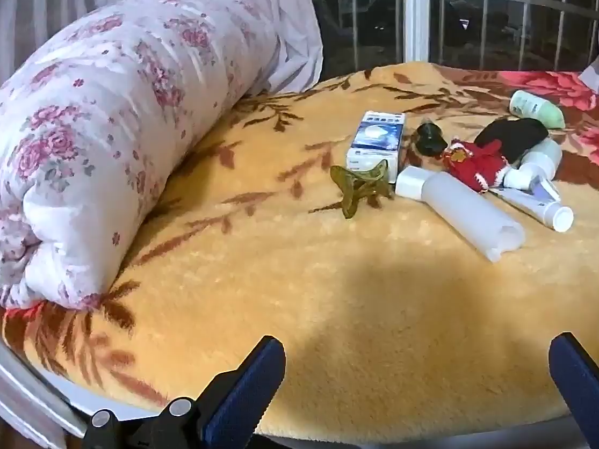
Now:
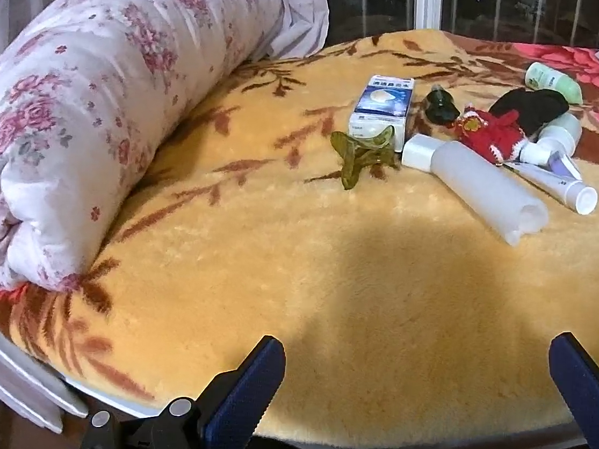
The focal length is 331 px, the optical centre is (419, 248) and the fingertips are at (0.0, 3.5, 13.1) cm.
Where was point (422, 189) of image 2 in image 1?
[414, 216]
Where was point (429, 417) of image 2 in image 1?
[426, 412]
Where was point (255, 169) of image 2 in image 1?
[262, 201]
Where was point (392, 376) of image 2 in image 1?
[392, 377]
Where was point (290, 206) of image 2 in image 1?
[297, 234]
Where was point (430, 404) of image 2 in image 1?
[426, 401]
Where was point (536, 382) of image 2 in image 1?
[520, 380]
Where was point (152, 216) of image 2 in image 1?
[168, 243]
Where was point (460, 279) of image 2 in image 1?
[449, 294]
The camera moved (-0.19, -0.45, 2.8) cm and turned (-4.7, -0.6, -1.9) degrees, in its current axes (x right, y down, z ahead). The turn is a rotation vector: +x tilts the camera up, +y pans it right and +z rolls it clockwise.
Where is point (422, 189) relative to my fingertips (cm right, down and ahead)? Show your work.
In image 1: (414, 216)
Lens distortion: small
Corrected for the turn = (414, 216) rotated by (4.7, 0.6, 1.9) degrees = (419, 188)
Disparity in x = 419 - 422 = -3 px, too small to triangulate
Depth by eye: about 24.5 cm
Right of the camera = (x - centre x) * depth / focal length = (422 - 419) * 24.5 / 331 = 0.2 cm
Down from the camera = (y - centre y) * depth / focal length = (189 - 248) * 24.5 / 331 = -4.4 cm
From the fingertips = (right, down, depth) - fingertips = (0.2, -4.4, 24.5) - (0.0, 3.5, 13.1) = (0.2, -7.9, 11.4) cm
Between the fingers? no
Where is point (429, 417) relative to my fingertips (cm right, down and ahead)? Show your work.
In image 1: (426, 412)
Lens distortion: large, but it has little effect on this depth
Corrected for the turn = (426, 412) rotated by (4.7, 0.6, 1.9) degrees = (424, 380)
Disparity in y = 380 - 417 = -37 px
Pixels from centre = 380 - 248 = 132 px
Depth = (focal length * move down - pixels from centre * move ahead) / disparity = (331 * (-0.45) - 132 * 2.8) / (-37) = (-148.95 - 369.6) / (-37) = -518.55 / (-37) = 14.0 cm
Right of the camera: about 0.5 cm
Down from the camera: about 7.9 cm
From the fingertips = (right, down, depth) - fingertips = (0.5, 7.9, 14.0) - (0.0, 3.5, 13.1) = (0.5, 4.4, 0.9) cm
Between the fingers? no
